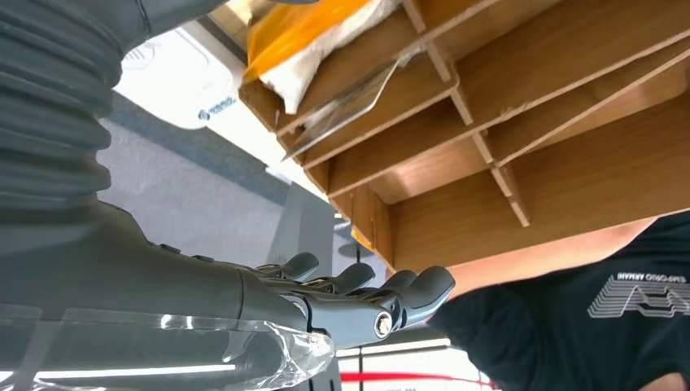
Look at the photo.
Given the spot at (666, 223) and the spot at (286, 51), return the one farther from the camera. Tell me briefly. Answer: The spot at (666, 223) is further away.
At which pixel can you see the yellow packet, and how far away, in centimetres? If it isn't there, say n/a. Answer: (317, 28), 17.4cm
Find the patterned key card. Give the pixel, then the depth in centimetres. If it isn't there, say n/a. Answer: n/a
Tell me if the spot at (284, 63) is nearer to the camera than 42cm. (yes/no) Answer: Yes.
